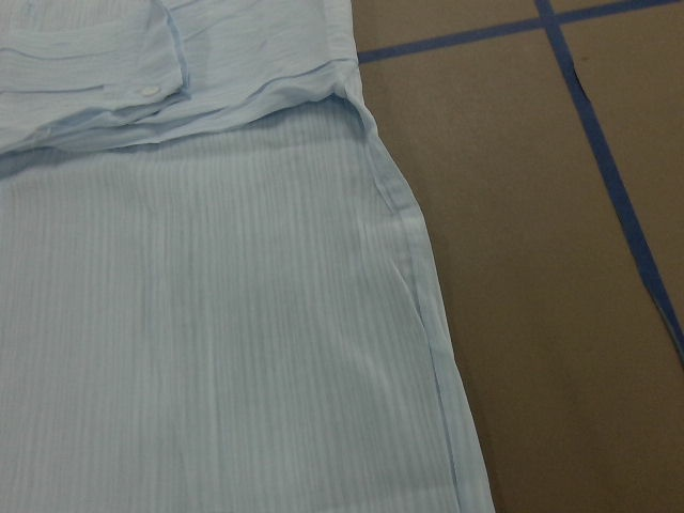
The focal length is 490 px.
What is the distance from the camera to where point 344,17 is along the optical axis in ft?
1.134

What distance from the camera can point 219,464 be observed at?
250 mm

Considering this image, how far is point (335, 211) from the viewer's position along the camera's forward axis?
0.971 ft

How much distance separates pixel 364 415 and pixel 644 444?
0.432 feet

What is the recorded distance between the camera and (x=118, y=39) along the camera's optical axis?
1.232ft

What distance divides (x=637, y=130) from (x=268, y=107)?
22.8cm

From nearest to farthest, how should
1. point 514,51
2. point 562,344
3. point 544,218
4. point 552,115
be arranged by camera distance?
point 562,344, point 544,218, point 552,115, point 514,51

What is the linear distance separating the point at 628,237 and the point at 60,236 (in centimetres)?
33.9

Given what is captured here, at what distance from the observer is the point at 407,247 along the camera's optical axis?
279 mm

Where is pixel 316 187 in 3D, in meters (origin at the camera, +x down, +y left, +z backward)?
(-0.041, 0.016, -0.304)

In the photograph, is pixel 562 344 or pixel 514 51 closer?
pixel 562 344

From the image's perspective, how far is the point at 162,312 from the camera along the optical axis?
285mm

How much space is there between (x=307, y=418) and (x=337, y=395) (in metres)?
0.019

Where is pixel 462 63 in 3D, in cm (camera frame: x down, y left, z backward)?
(-12.8, -7.9, -33.0)

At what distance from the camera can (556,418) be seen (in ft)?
0.785

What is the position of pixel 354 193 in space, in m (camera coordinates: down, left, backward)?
(-0.037, -0.007, -0.298)

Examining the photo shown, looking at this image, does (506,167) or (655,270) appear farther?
(506,167)

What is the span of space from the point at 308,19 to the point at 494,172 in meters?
0.177

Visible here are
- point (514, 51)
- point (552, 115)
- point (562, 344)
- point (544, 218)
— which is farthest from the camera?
point (514, 51)

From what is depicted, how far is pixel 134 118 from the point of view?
337 millimetres

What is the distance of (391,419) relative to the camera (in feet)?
0.810

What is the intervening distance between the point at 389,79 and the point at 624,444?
9.92 inches

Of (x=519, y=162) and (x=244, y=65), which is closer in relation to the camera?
(x=519, y=162)
